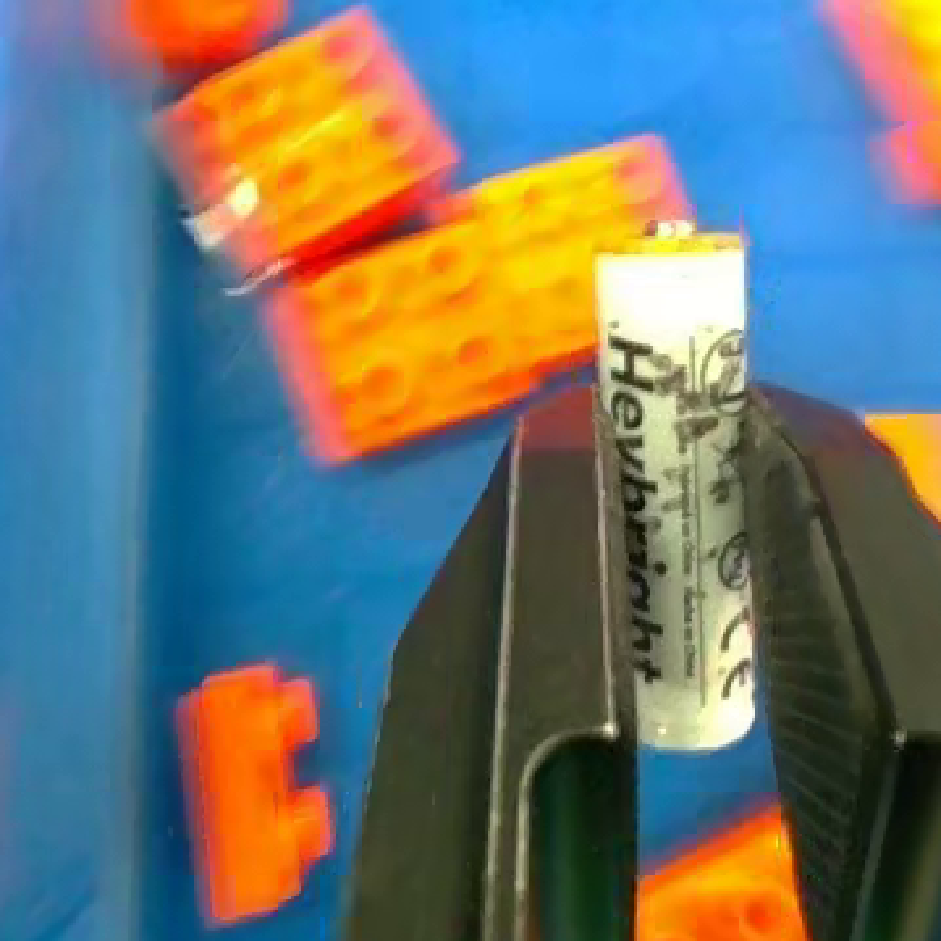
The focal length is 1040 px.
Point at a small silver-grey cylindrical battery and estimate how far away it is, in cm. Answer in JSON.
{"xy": [674, 491], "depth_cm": 9.0}
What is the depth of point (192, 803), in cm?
13.0
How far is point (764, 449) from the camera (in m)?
0.084
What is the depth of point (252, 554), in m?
0.141
